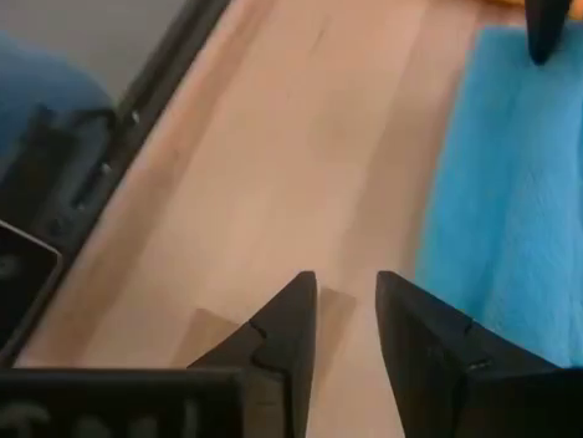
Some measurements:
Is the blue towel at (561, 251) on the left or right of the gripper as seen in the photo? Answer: Right, I think.
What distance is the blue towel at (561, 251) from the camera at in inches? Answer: About 6.3 inches.
